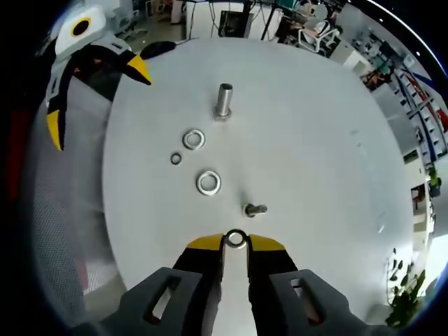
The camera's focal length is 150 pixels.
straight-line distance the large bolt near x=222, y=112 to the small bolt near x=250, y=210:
15.2 centimeters
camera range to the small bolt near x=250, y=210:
17.8 centimeters
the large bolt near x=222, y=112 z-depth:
22.1 centimeters
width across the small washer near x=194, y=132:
3.4 centimeters
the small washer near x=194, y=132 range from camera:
22.3 centimeters
